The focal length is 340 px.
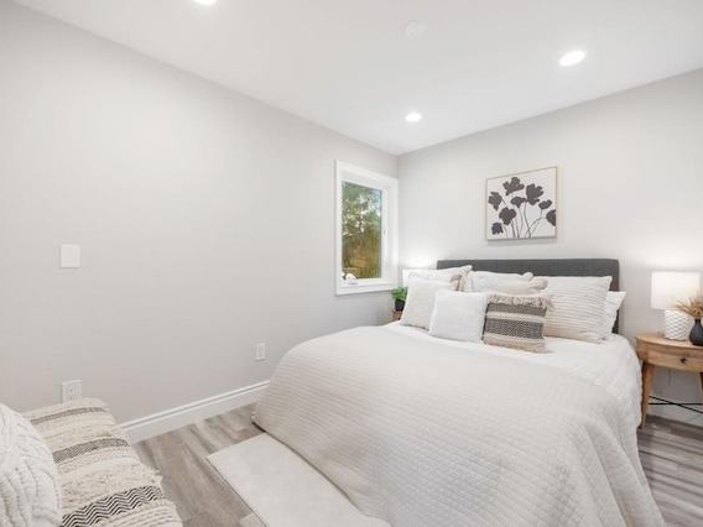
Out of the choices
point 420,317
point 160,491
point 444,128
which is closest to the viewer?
point 160,491

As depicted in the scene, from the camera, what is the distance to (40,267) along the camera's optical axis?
5.87 ft

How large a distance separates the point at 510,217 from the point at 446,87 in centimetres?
135

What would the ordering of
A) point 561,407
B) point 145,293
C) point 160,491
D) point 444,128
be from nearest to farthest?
point 160,491 < point 561,407 < point 145,293 < point 444,128

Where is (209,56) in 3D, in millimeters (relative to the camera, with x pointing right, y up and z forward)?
(-926, 1354, 2184)

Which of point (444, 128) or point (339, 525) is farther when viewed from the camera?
point (444, 128)

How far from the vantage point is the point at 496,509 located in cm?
108

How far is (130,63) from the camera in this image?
2100mm

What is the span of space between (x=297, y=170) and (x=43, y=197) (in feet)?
5.86

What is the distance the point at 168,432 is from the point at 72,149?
1850 mm

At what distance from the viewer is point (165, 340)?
7.41ft

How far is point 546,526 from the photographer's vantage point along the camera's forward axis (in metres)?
1.00

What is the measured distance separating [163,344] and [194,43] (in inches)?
76.1

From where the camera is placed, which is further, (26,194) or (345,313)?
(345,313)

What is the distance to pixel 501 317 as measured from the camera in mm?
2152

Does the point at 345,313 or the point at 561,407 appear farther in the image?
the point at 345,313

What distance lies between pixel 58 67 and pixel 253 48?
107 centimetres

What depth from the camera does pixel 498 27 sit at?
1.93 m

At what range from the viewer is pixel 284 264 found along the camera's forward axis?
9.68 ft

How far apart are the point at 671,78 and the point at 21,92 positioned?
163 inches

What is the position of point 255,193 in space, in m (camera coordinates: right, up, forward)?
(-0.79, 0.57, 2.74)

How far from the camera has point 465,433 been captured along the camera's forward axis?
124cm

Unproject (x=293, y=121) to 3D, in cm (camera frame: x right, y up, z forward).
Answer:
(-52, 128, 303)
